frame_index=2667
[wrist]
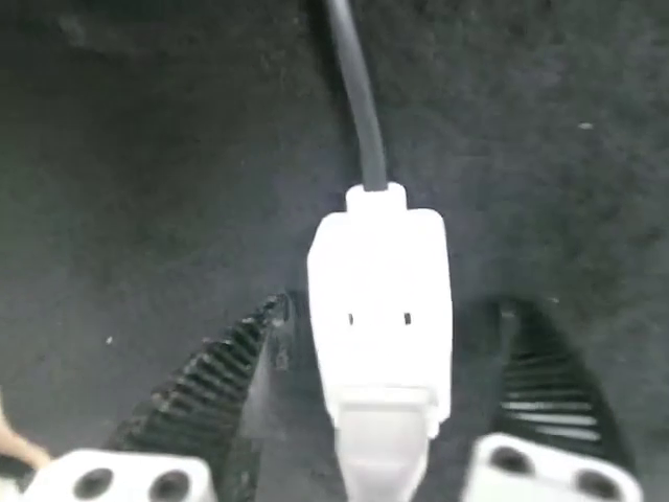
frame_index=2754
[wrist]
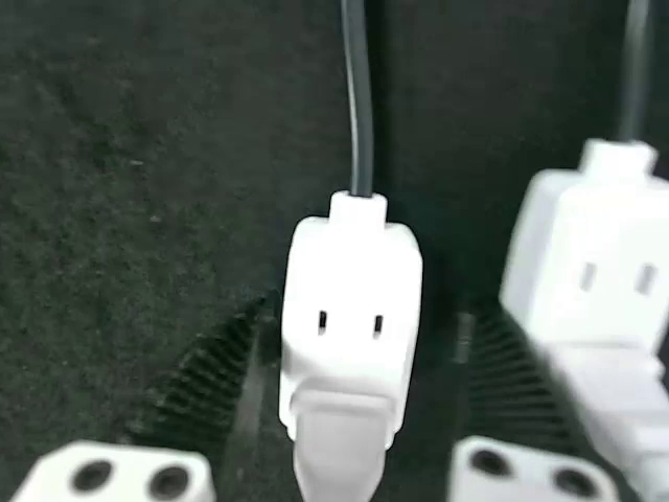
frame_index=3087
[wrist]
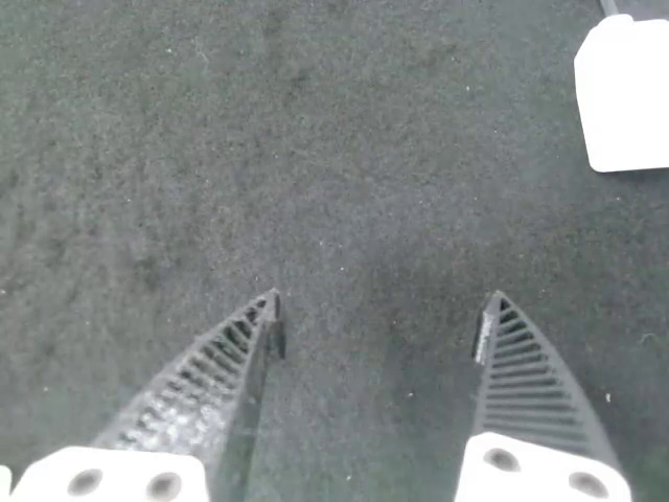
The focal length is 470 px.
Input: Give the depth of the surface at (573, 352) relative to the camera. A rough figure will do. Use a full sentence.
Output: The distance between the lens and the surface at (573, 352) is 152 mm.
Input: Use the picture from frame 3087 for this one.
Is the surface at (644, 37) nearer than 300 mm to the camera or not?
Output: yep
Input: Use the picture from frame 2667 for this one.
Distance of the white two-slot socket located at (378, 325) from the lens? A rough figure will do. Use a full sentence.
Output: The white two-slot socket located at (378, 325) has a depth from the camera of 98 mm.
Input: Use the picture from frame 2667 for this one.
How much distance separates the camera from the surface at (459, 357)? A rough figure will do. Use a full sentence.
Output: The surface at (459, 357) lies at roughly 127 mm from the camera.
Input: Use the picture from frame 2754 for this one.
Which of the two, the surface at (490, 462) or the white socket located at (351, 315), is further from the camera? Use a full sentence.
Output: Of the two, the surface at (490, 462) and the white socket located at (351, 315), the farther is the white socket located at (351, 315).
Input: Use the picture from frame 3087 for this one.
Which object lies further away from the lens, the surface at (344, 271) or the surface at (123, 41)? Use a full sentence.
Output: Of the surface at (344, 271) and the surface at (123, 41), the one with the larger depth is the surface at (123, 41).
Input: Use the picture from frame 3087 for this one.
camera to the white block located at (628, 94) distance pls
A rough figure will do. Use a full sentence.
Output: In camera coordinates, the white block located at (628, 94) has a depth of 159 mm.
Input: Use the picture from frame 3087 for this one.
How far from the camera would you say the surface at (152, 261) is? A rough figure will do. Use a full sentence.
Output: The z-distance from the camera to the surface at (152, 261) is 178 mm.
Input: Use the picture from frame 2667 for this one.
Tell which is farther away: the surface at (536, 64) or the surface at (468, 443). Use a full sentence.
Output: Looking at the surface at (536, 64) and the surface at (468, 443), the one further back is the surface at (468, 443).
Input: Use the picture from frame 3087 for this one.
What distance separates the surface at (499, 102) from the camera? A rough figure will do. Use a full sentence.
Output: The distance from the camera to the surface at (499, 102) is 178 mm.
